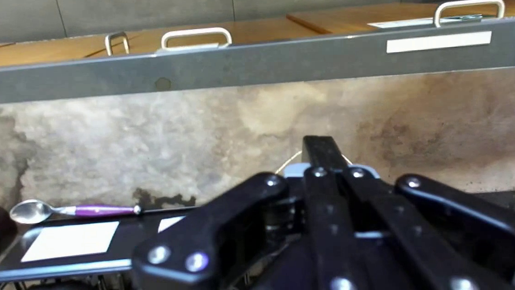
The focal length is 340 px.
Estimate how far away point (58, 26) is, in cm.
120.2
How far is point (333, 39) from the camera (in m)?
0.40
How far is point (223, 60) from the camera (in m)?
0.41
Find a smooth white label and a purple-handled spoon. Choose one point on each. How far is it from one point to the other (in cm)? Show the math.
Smooth white label: at (78, 240), depth ≈ 42.0 cm
Purple-handled spoon: at (31, 211), depth ≈ 45.3 cm
Offset in the image plane ≈ 8.5 cm
Depth offset = 45.3 − 42.0 = 3.3 cm
Distance = √(offset in the image plane² + depth offset²) = √(8.5² + 3.3²) = 9.1 cm
